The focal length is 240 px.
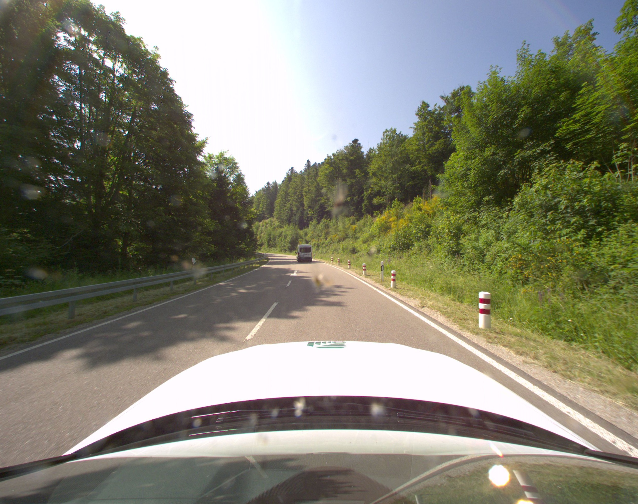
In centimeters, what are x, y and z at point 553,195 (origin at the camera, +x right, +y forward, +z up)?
(751, 780, 177)

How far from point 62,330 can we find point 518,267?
39.9 ft

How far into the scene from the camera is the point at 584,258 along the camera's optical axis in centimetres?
621

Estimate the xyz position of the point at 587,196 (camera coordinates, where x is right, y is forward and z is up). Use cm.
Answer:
(776, 700, 158)

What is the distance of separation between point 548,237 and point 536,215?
1.60m

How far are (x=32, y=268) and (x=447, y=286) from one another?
51.4 feet

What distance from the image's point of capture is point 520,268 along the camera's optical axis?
7512mm

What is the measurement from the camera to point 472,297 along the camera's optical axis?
727 centimetres

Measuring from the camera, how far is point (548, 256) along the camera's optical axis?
6721 millimetres

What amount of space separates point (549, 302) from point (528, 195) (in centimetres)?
530

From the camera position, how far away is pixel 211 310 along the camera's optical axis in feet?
21.2

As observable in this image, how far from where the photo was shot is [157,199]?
1950 cm

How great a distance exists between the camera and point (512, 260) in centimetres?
764

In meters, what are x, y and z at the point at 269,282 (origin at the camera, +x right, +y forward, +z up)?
(-2.81, 12.40, -1.63)

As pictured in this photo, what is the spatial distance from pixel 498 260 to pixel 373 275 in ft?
21.0

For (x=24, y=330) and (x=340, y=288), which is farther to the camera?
(x=340, y=288)

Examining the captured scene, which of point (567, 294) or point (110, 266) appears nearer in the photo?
point (567, 294)

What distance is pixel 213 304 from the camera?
725 centimetres

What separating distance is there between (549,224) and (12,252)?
17.5 metres

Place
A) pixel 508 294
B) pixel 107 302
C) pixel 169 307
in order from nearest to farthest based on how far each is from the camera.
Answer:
pixel 508 294 → pixel 169 307 → pixel 107 302

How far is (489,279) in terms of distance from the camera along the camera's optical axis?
7.15m

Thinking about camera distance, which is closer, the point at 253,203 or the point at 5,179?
the point at 5,179

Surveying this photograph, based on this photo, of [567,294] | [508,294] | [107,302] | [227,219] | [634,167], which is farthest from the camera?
[227,219]
